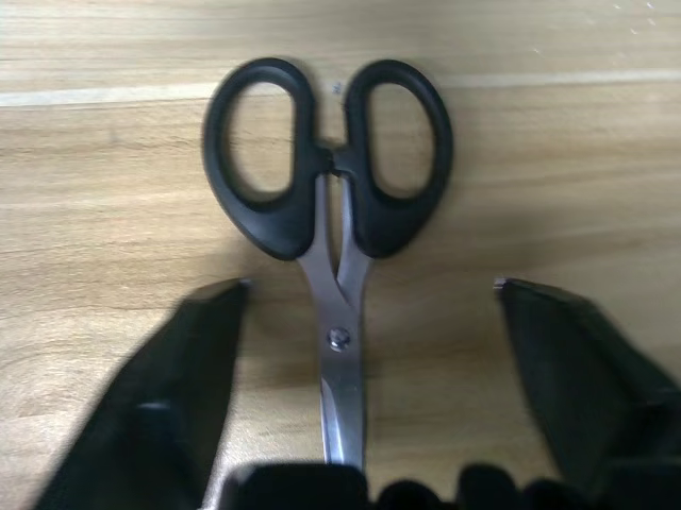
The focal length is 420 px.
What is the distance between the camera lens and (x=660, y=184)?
128mm

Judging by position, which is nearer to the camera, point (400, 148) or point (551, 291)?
point (551, 291)

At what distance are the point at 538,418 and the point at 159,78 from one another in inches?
5.12

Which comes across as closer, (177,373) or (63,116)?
(177,373)

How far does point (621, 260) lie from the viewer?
0.123 meters

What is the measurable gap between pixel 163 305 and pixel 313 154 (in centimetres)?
5.6

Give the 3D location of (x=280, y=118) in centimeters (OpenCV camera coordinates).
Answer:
(-1.7, -4.0, 11.9)

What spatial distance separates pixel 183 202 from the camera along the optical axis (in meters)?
0.114

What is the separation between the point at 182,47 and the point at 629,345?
0.131 meters

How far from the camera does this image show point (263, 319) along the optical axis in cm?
11.2

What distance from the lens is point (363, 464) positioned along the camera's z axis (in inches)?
4.16

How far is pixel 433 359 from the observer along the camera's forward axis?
0.368 feet

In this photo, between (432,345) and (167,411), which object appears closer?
(167,411)

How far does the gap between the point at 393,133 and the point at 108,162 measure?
0.080m

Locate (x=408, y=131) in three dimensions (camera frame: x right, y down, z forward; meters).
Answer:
(0.019, -0.037, 0.121)

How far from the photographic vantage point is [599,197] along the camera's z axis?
0.409ft

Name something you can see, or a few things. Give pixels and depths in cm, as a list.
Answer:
- black-handled scissors (331, 203): 11.5 cm

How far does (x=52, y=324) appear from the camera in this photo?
10.9 cm
